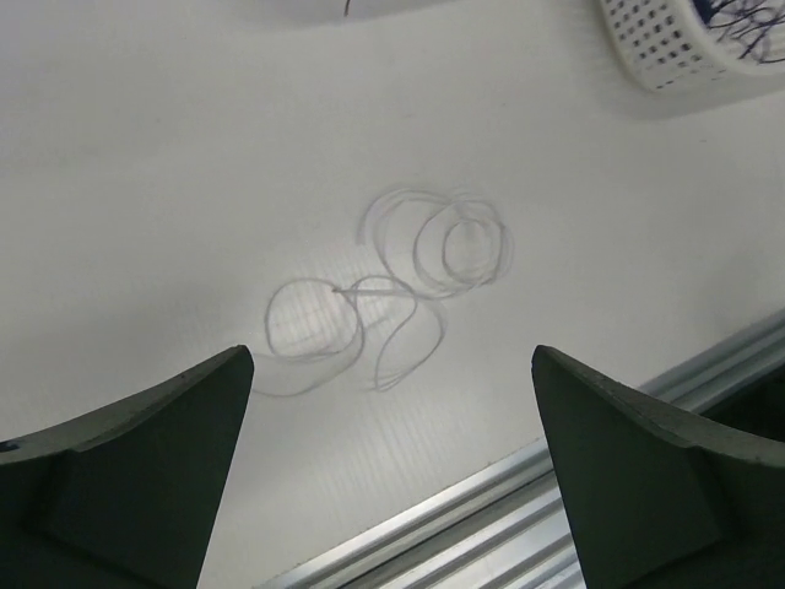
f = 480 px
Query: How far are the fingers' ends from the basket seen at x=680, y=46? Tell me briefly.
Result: About 14.4 in.
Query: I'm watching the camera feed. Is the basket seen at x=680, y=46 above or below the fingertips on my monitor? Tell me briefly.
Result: The basket seen at x=680, y=46 appears above the fingertips in the shot.
